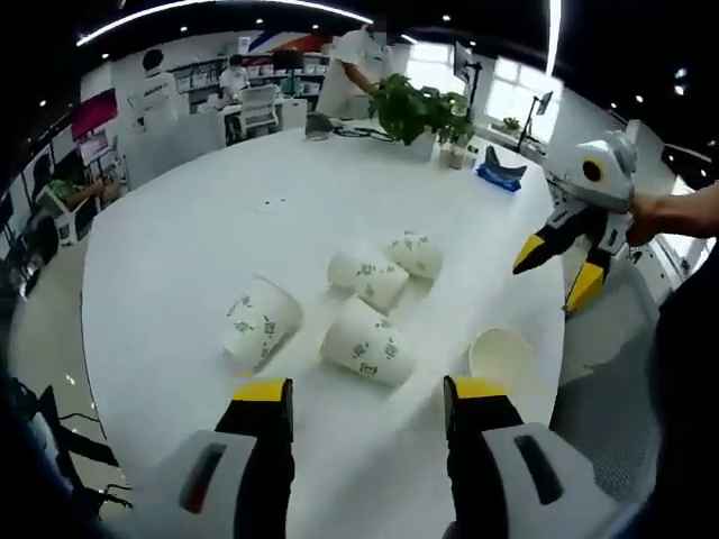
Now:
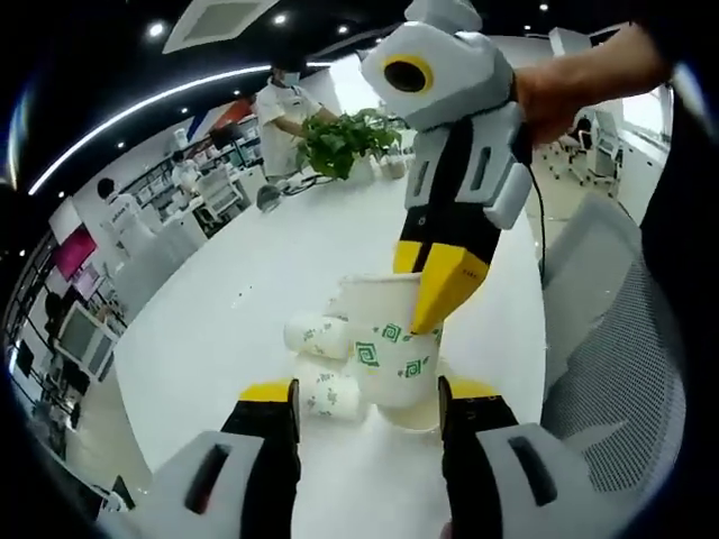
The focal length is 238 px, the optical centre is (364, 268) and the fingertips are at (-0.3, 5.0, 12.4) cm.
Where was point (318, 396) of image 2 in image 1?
[372, 345]
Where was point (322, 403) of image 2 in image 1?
[374, 355]
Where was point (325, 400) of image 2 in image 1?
[379, 352]
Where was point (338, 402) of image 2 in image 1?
[394, 358]
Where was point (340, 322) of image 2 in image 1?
[402, 271]
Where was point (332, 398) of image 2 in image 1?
[389, 352]
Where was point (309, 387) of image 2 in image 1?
[360, 331]
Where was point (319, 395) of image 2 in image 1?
[374, 344]
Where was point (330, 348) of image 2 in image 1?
[384, 293]
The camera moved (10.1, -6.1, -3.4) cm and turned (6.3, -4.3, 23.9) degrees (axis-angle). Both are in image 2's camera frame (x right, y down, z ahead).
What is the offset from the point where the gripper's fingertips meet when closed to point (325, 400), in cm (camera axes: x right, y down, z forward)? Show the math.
Match in image 1: (379, 352)
Lens distortion: large, but it mostly cancels out here
Corrected for the turn = (379, 352) rotated by (-6.3, 4.3, -23.9) degrees = (438, 365)
Shift in x = 438 − 325 = 113 px
Pixels from centre = 438 − 364 = 74 px
Depth = (focal length × move right − pixels from centre × move ahead) ÷ shift = (238 × 10.1 − 74 × (-3.4)) ÷ 113 = (2403.8 − (-251.6)) ÷ 113 = 2655.4 ÷ 113 = 23.5 cm
Right of the camera ≈ -4.4 cm
Down from the camera ≈ 14.7 cm
From the fingertips = (right, down, depth) − fingertips = (-4.4, 14.7, 23.5) − (-0.3, 5.0, 12.4) = (-4.1, 9.7, 11.1) cm
Between the fingers? no
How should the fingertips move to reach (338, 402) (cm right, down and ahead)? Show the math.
Match in image 1: (394, 358)
Lens distortion: large, but it mostly cancels out here
Corrected for the turn = (394, 358) rotated by (-6.3, 4.3, -23.9) degrees = (456, 365)
Shift in x = 456 − 338 = 118 px
Pixels from centre = 456 − 364 = 92 px
Depth = (focal length × move right − pixels from centre × move ahead) ÷ shift = (238 × 10.1 − 92 × (-3.4)) ÷ 118 = (2403.8 − (-312.8)) ÷ 118 = 2716.6 ÷ 118 = 23.0 cm
Right of the camera ≈ -2.9 cm
Down from the camera ≈ 14.6 cm
From the fingertips = (right, down, depth) − fingertips = (-2.9, 14.6, 23.0) − (-0.3, 5.0, 12.4) = (-2.6, 9.6, 10.6) cm
Between the fingers? no
